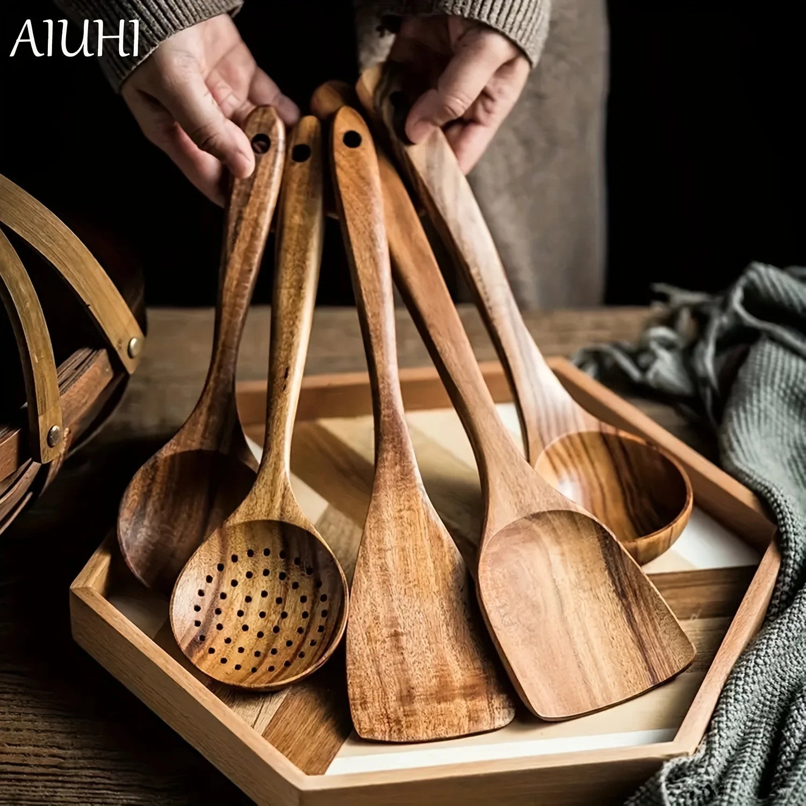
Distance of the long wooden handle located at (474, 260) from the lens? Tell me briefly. Estimated at 783 mm.
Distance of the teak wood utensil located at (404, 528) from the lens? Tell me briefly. Estimated at 708 mm.
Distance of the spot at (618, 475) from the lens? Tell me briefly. Estimated at 782 mm.
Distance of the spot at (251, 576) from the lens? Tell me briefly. Estimated at 702 mm.
